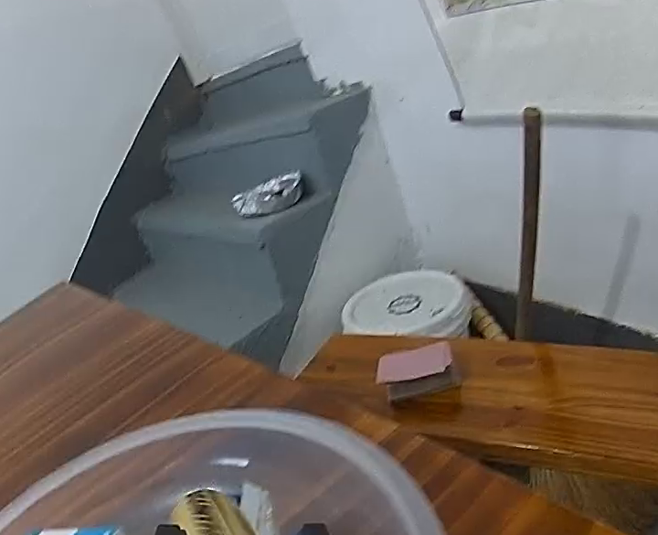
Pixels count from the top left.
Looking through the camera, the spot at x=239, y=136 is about 159.2 cm away.
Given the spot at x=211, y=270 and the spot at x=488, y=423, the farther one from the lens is the spot at x=211, y=270.
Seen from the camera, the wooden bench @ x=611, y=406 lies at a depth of 63.3 cm.
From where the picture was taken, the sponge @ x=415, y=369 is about 75.7 cm away.
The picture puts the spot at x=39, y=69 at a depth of 174.4 cm.
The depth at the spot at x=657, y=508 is 66.0 cm.
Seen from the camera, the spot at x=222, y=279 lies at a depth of 160.6 cm.
